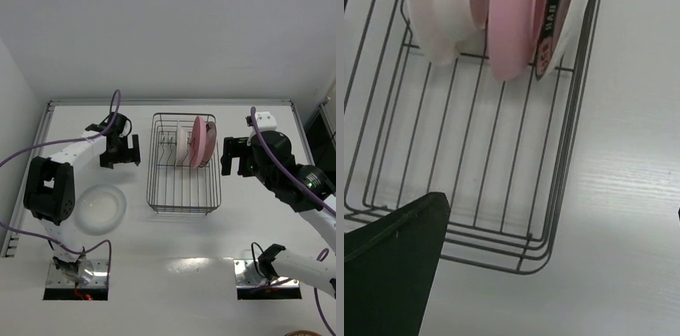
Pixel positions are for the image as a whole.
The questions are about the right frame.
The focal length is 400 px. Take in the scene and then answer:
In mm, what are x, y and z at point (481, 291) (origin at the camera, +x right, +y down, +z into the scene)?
(-32, 136, 457)

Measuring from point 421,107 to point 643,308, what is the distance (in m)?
0.341

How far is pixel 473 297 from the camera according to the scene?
1.502 feet

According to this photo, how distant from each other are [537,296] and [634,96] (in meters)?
0.248

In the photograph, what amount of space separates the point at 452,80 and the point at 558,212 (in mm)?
200

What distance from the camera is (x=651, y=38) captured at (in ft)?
1.446

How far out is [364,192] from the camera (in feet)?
1.626

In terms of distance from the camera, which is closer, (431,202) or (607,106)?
(431,202)

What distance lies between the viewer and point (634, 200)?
1.408ft

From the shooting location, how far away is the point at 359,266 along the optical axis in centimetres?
9.4

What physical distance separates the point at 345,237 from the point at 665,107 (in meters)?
0.399

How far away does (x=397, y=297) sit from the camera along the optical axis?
11.4 cm

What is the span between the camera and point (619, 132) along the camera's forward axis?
43.9cm

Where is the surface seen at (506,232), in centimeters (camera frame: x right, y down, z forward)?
(-0.5, 7.2, 45.5)

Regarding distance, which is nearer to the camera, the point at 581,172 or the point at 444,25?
the point at 444,25

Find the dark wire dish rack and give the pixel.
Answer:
(454,149)

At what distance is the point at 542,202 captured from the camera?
449 millimetres

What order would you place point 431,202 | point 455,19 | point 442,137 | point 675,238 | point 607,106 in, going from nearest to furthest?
point 431,202, point 455,19, point 675,238, point 607,106, point 442,137
